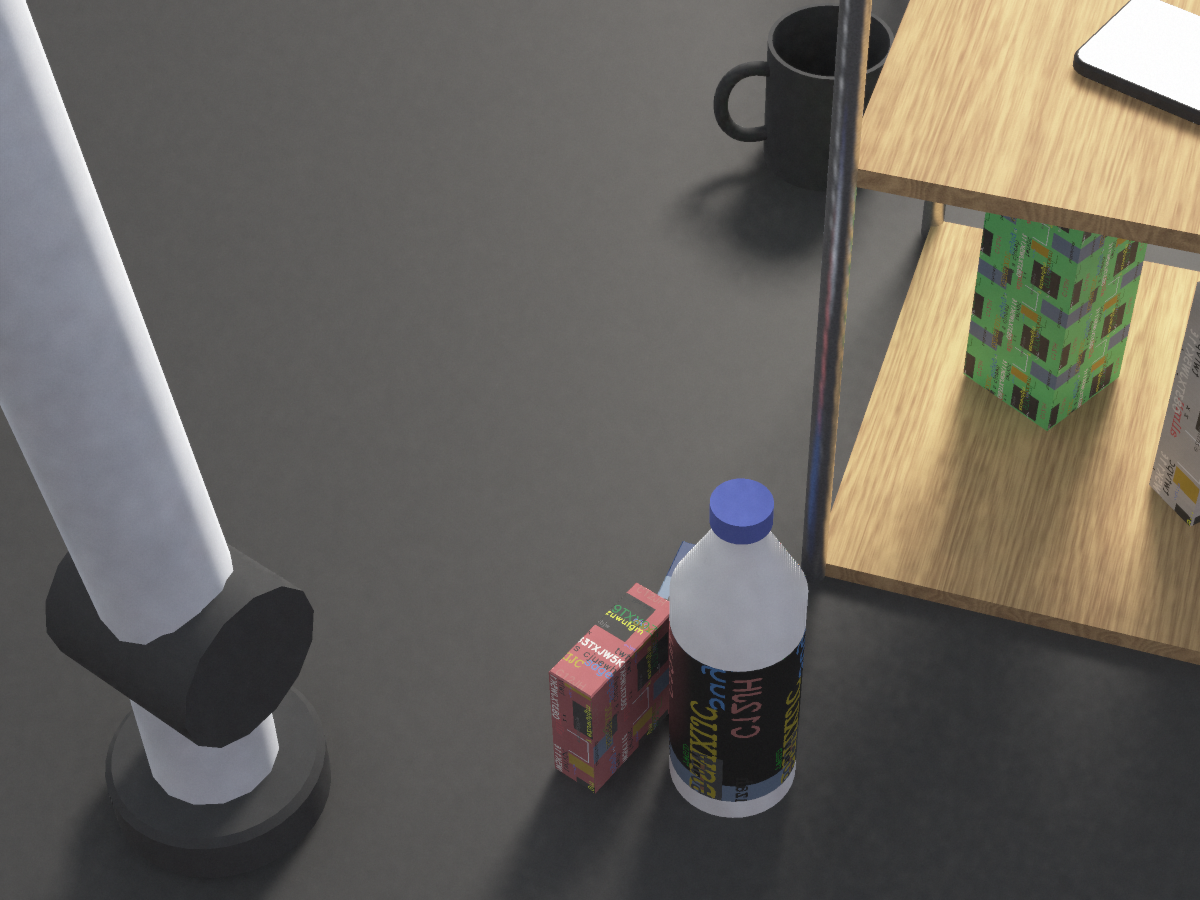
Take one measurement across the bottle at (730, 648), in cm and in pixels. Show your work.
Actual size ≈ 6.6 cm
Endpoints: (669, 648), (803, 648)
Size in the image = 803 - 669 = 134 px
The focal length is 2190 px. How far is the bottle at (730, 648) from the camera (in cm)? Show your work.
Distance from the camera = focal length * actual size / size in the image = 2190 * 6.6 / 134 = 107.9 cm
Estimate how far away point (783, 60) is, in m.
1.503
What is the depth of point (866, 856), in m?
1.138
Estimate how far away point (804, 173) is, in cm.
149.2
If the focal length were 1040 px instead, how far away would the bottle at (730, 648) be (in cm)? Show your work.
Distance from the camera = focal length * actual size / size in the image = 1040 * 6.6 / 134 = 51.2 cm
